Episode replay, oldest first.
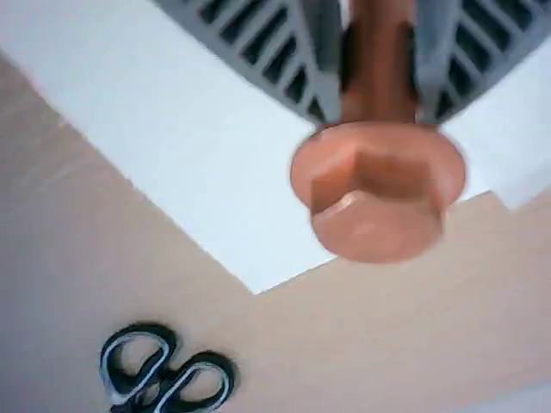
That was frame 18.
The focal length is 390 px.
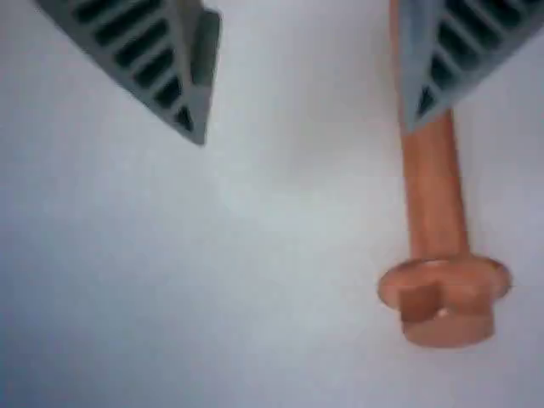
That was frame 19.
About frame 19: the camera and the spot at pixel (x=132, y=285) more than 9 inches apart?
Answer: no
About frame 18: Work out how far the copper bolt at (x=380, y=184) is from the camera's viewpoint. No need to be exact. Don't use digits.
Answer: three inches
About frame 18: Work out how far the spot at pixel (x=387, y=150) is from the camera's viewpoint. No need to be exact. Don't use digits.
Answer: three inches
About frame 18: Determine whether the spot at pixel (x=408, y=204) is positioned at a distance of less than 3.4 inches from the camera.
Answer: yes
